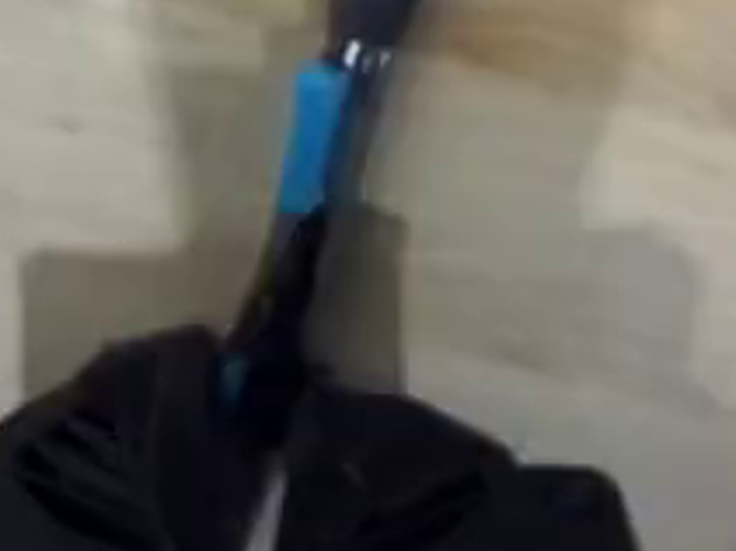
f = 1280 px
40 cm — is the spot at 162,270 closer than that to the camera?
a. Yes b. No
a
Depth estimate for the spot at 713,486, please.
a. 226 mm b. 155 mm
a
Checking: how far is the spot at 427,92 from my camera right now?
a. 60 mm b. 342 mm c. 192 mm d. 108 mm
c
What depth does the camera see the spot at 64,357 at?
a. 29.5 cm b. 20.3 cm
b
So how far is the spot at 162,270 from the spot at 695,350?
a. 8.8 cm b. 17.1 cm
a
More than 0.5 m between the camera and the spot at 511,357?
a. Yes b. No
b
